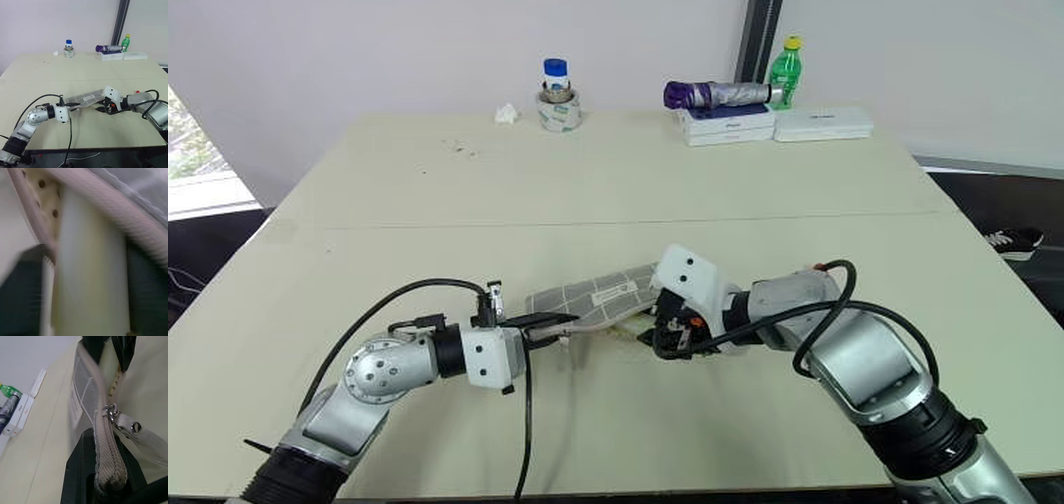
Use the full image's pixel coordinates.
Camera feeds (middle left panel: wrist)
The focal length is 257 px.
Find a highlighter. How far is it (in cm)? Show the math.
Location: (89, 282)
Edges: (55, 267), (126, 271)
Size in pixels = √((126 - 55)² + (271 - 267)²) = 71 px
Physical size ≈ 2.1 cm
Depth = focal length · physical size / size in pixels = 257 · 2.1 / 71 = 7.6 cm
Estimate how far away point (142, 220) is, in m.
0.071
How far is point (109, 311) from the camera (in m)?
0.072
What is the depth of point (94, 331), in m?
0.072
